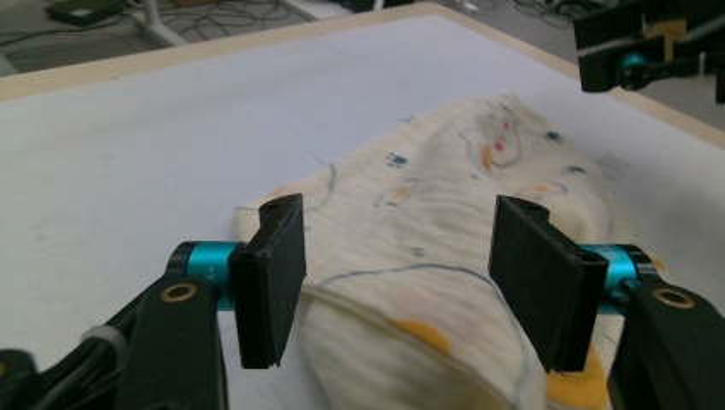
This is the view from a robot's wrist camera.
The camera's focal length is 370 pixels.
Operator: How far into the scene is the spot at pixel [48, 35], counting from the camera?
Robot: Close to 157.8 cm.
Operator: Depth estimate for the spot at pixel [200, 105], please.
Robot: Depth: 27.3 cm.
Operator: Distance from the spot at pixel [358, 24] to the spot at pixel [48, 35]?
Robot: About 183.2 cm.
Operator: From the camera's point of view, which is nearer: the spot at pixel [628, 368] or the spot at pixel [635, 168]?
Robot: The spot at pixel [628, 368], I think.
Operator: Which object, the spot at pixel [358, 24] or the spot at pixel [284, 284], has more distance to the camera?
Robot: It would be the spot at pixel [358, 24].
Operator: Estimate the camera's range to the spot at pixel [269, 380].
Robot: I'd estimate 14.8 cm.
